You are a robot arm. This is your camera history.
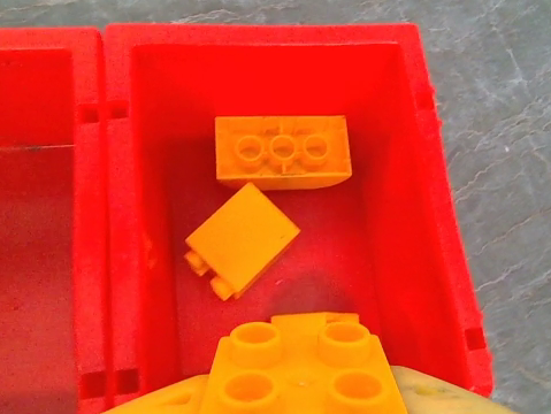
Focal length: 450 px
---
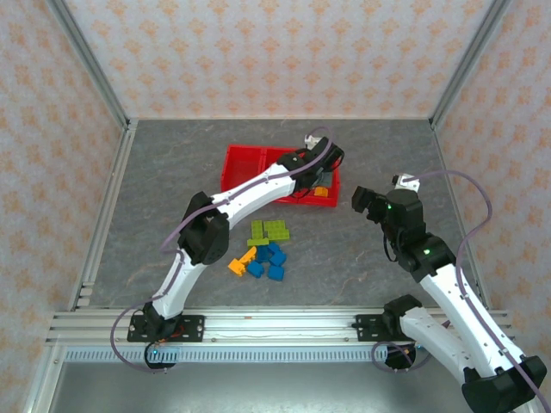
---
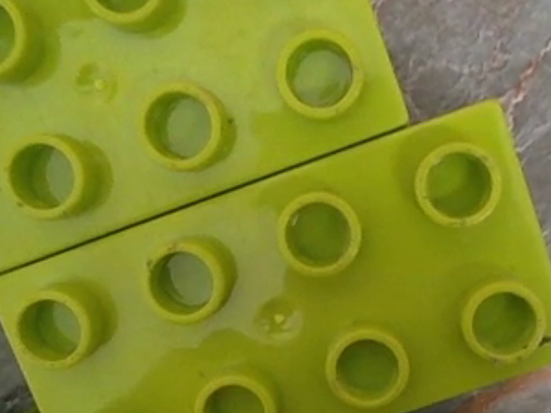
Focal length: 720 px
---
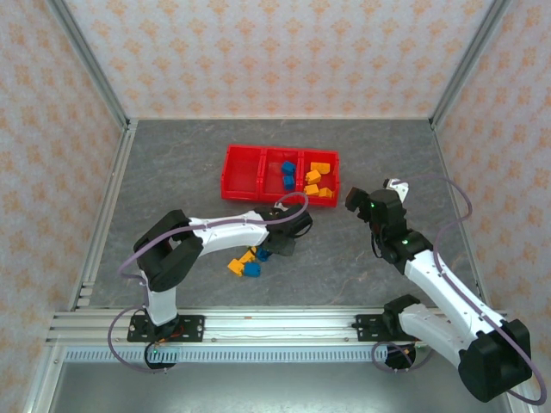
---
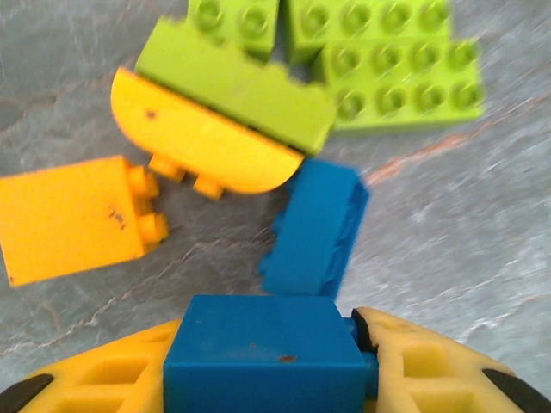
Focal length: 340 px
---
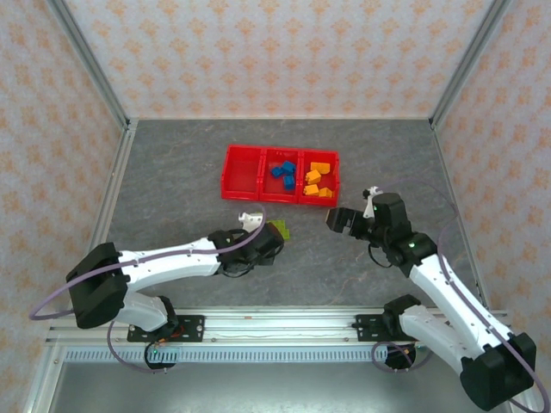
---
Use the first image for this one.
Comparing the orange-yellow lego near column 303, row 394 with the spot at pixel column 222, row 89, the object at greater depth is the spot at pixel column 222, row 89.
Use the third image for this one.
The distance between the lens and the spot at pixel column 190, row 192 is 8.4 cm.
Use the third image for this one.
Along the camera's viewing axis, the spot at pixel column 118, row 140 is 8.5 cm out.
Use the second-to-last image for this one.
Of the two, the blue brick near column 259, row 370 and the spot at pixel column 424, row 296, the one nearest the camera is the blue brick near column 259, row 370.
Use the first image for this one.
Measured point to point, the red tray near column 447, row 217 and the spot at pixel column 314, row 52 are 8.0 cm apart.
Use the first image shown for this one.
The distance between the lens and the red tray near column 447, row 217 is 15.8 cm.
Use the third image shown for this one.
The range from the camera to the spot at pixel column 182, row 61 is 8.3 cm.
